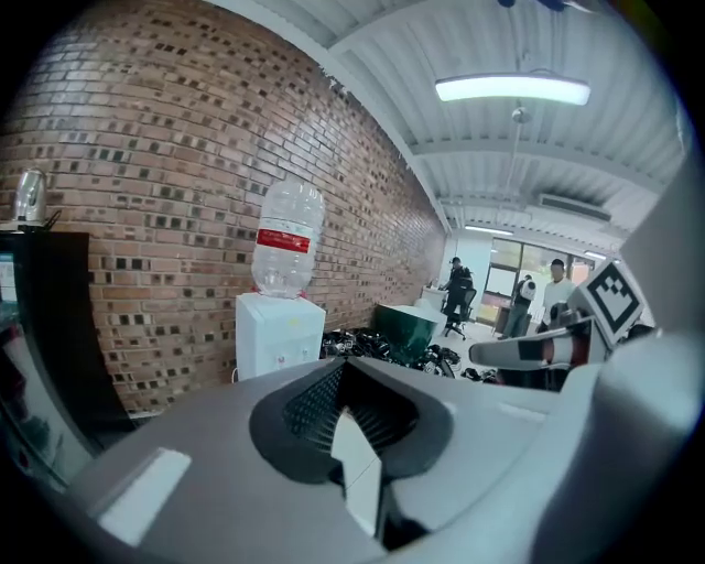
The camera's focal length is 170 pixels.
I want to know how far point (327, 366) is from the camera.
9.9 centimetres
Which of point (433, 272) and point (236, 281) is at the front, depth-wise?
point (236, 281)
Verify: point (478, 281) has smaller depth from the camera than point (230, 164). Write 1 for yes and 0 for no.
0
